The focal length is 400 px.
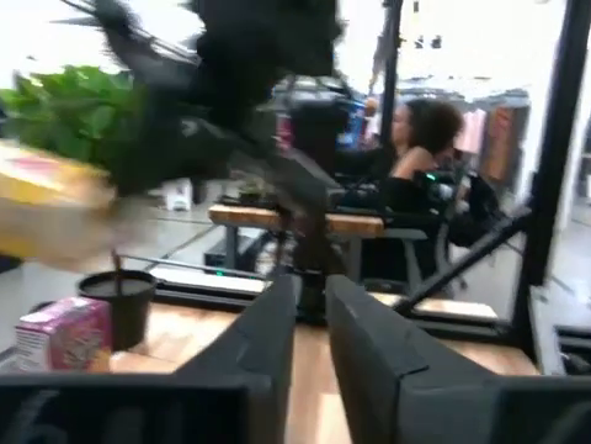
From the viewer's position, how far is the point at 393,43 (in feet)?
5.277

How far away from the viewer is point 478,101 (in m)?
4.820

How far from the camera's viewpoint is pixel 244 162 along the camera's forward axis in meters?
0.230

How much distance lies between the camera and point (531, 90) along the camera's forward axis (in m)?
4.649

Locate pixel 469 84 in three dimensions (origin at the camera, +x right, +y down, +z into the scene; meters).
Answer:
(2.058, -1.624, 4.799)

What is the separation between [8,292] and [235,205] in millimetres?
2104

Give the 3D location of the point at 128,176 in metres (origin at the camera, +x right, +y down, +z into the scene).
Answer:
(-0.095, -0.026, 0.223)

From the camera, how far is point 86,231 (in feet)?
0.723

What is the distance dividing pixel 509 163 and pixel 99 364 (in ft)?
17.498

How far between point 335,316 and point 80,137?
500 mm

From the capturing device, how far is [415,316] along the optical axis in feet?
2.492

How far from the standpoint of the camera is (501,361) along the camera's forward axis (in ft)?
2.128

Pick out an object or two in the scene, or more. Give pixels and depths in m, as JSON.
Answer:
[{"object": "magenta box", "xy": [67, 333], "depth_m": 0.339}, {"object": "table", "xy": [362, 226], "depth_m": 1.767}]

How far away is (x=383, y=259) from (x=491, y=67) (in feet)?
12.780

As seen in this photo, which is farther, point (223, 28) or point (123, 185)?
point (123, 185)

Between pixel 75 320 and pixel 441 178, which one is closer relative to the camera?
pixel 75 320

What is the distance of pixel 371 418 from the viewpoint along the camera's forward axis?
0.236 feet
